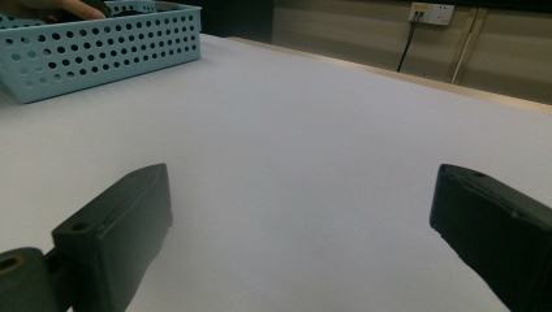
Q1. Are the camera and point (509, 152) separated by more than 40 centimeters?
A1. no

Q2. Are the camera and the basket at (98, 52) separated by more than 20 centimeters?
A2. yes

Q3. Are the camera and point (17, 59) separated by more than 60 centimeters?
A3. no

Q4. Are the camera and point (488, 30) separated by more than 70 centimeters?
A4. yes

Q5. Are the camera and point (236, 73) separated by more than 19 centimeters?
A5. yes

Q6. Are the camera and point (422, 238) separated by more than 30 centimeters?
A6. no

